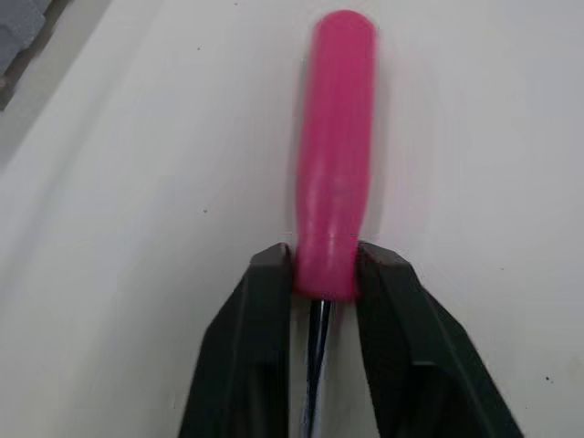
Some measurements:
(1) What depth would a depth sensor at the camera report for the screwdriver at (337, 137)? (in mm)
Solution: 97 millimetres
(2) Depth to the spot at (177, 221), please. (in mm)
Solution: 105 millimetres
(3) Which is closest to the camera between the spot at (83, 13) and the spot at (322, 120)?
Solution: The spot at (322, 120)
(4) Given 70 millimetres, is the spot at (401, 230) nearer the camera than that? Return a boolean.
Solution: False
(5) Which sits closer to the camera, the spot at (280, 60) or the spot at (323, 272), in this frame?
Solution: The spot at (323, 272)
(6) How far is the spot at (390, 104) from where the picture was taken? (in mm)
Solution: 117 millimetres
